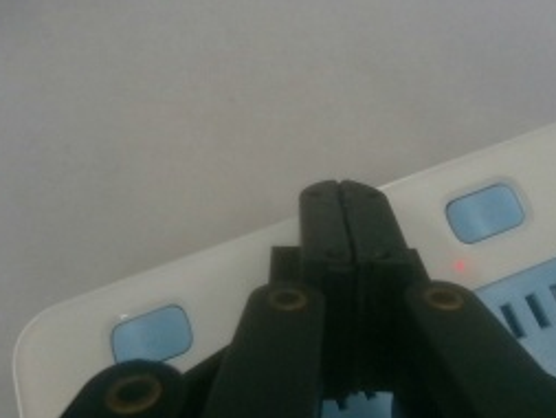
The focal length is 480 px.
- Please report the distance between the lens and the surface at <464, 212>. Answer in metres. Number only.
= 0.114
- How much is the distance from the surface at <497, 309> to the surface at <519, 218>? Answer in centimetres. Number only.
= 2.3
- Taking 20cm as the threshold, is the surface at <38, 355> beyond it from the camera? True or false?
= False.
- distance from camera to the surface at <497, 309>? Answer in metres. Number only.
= 0.107
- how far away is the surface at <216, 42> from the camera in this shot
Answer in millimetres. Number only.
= 166
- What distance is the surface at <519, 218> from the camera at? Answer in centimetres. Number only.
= 11.3
